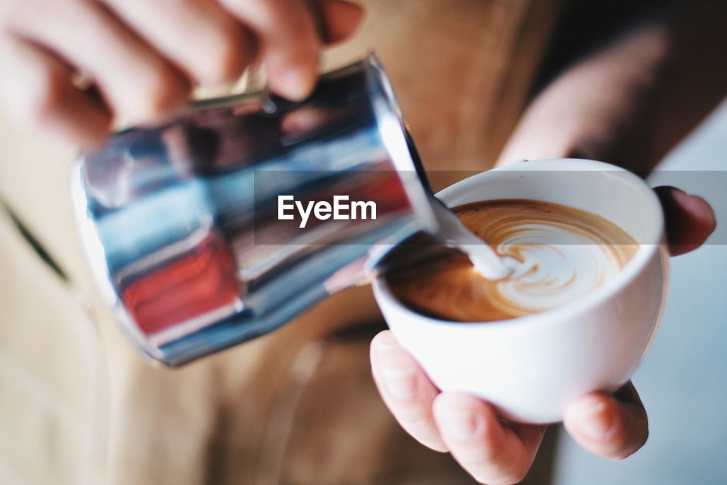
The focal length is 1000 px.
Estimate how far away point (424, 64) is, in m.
0.444
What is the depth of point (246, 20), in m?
0.274
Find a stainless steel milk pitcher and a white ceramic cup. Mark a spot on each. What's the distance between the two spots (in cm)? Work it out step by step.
Stainless steel milk pitcher: at (240, 206), depth ≈ 29.7 cm
White ceramic cup: at (561, 332), depth ≈ 29.4 cm
Difference across the image ≈ 10.2 cm
Depth difference = 29.7 - 29.4 = 0.3 cm
Distance = sqrt(difference across the image^2 + depth difference^2) = sqrt(10.2^2 + 0.3^2) = 10.2 cm
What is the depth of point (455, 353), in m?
0.307
